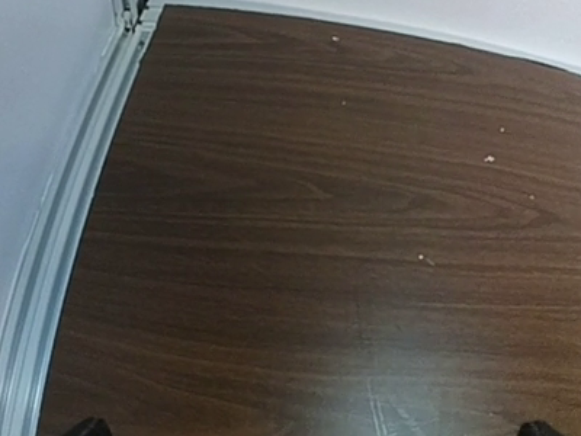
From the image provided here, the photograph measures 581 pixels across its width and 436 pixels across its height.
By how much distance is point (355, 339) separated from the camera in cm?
35.1

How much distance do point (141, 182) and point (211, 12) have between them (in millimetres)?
239

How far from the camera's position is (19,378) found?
11.87 inches

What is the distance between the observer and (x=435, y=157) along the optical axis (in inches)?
17.48

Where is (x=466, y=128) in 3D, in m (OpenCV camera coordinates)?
(0.179, -0.090, 0.468)

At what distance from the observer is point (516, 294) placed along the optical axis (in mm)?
381

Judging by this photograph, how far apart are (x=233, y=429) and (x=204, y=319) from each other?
0.271ft

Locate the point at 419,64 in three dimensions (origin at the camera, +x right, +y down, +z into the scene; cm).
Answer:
(14.1, -16.9, 50.9)

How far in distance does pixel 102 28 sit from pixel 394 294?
0.417 m

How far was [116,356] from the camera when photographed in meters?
0.325

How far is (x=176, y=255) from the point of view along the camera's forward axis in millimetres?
370

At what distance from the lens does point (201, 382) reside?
32.3cm

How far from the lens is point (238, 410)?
31.7 cm

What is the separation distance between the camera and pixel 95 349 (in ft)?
1.067

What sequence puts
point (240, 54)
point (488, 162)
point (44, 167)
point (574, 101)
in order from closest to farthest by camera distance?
point (44, 167)
point (488, 162)
point (240, 54)
point (574, 101)

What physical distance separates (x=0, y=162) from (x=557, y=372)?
47.1cm

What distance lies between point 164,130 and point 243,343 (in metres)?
0.205

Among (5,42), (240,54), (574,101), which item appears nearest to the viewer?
(5,42)

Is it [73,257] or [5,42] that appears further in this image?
[73,257]

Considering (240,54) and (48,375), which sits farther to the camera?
(240,54)

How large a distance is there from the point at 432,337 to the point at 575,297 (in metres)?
0.152

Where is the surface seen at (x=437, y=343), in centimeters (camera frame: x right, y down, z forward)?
(11.2, 9.7, 35.4)

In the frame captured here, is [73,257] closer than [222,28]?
Yes
